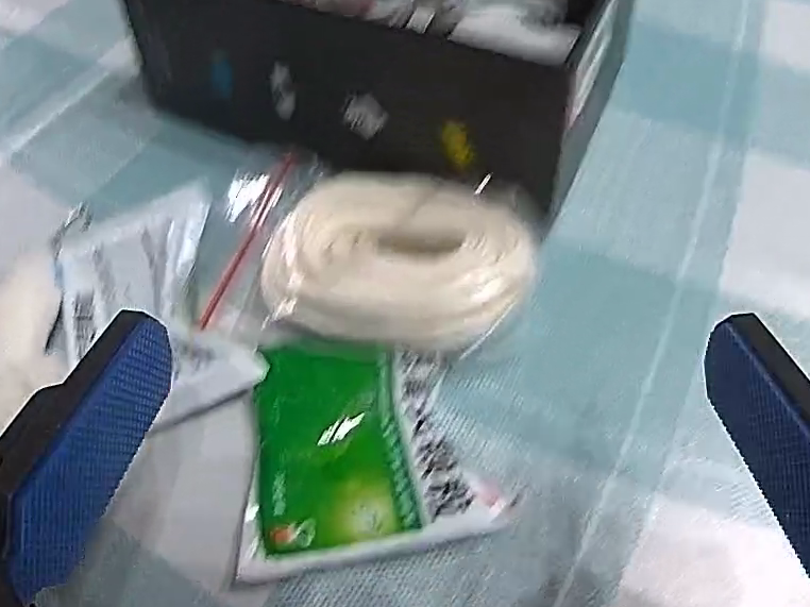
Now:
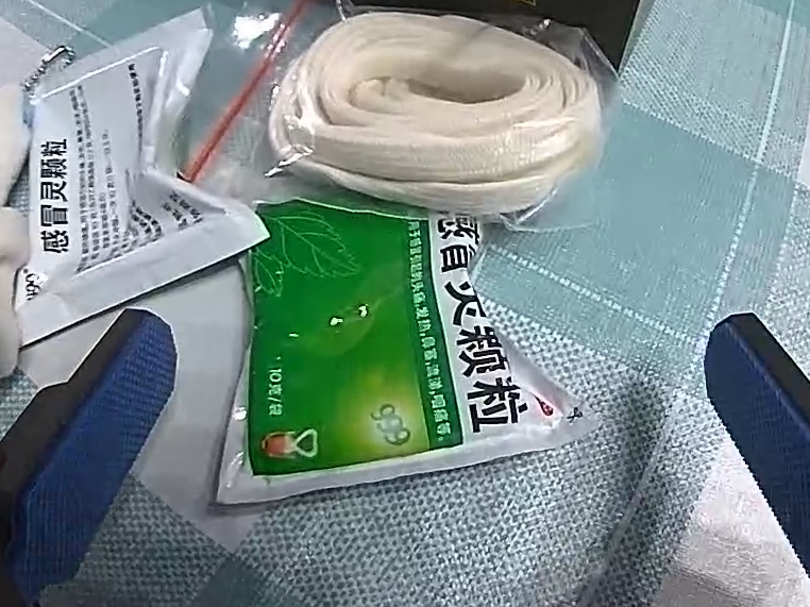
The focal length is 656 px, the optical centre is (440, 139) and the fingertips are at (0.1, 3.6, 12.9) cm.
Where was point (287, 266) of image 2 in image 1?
[283, 397]
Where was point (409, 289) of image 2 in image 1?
[379, 411]
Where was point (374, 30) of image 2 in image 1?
[344, 196]
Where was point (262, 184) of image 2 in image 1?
[259, 330]
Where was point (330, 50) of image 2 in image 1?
[308, 216]
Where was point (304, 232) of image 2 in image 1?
[295, 369]
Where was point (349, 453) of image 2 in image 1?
[338, 539]
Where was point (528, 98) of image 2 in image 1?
[468, 254]
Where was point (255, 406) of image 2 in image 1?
[264, 506]
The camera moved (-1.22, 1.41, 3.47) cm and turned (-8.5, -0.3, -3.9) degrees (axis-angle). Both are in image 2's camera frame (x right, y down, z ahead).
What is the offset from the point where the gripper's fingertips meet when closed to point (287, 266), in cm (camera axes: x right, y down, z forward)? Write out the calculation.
Same point in image 1: (283, 397)
Lens distortion: too large to triangulate
Depth by eye ≈ 13.3 cm
Right of the camera ≈ -3.2 cm
Down from the camera ≈ 2.7 cm
From the fingertips = (right, down, depth) − fingertips = (-3.2, 2.7, 13.3) − (0.1, 3.6, 12.9) = (-3.3, -0.9, 0.4) cm
Between the fingers? maybe
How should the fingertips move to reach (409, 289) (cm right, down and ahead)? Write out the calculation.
Same point in image 1: (379, 411)
Lens distortion: too large to triangulate
Depth by eye ≈ 12.5 cm
Right of the camera = (x − centre x) × depth ÷ focal length = (409 − 440) × 12.5 ÷ 656 = -0.6 cm
Down from the camera = (y − centre y) × depth ÷ focal length = (289 − 139) × 12.5 ÷ 656 = 2.9 cm
From the fingertips = (right, down, depth) − fingertips = (-0.6, 2.9, 12.5) − (0.1, 3.6, 12.9) = (-0.7, -0.7, -0.4) cm
Between the fingers? yes
